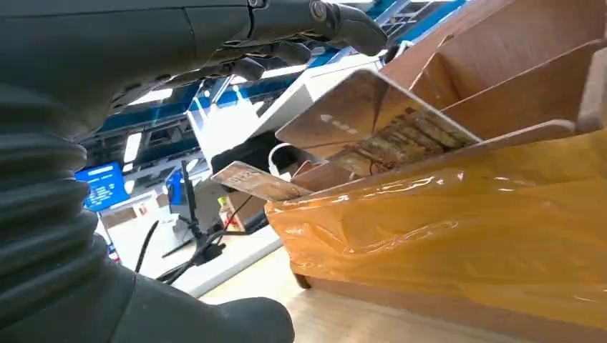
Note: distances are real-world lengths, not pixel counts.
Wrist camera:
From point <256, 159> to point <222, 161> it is 96 millimeters.
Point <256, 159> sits 865 millimeters from the camera.
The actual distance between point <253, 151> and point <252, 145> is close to 19 millimeters.
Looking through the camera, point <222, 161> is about 873 millimeters away.
